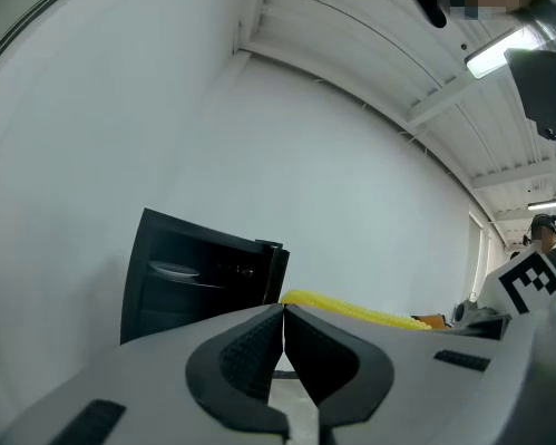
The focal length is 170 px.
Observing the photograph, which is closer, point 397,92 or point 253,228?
point 253,228

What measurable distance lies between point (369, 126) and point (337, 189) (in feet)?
3.040

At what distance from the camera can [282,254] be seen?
507 mm

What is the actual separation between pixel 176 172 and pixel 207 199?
0.289 meters

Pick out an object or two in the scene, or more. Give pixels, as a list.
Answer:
- corn (354, 312)

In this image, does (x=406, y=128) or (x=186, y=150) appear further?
(x=406, y=128)

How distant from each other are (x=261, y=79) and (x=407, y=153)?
1831 mm

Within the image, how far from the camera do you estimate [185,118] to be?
40.42 inches

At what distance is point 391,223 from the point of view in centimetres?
145.3

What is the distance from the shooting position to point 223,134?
1.130 m

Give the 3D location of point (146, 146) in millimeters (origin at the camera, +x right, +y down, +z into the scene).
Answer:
(-693, -395, 712)

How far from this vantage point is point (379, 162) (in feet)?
4.912

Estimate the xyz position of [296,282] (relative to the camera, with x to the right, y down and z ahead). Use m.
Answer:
(0.134, 0.433, 1.162)

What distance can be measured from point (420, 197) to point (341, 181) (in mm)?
1190

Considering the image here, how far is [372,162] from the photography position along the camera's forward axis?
1.472 metres

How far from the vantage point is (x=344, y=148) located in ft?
4.589

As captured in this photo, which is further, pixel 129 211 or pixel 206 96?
pixel 206 96

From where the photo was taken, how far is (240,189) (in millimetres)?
1128
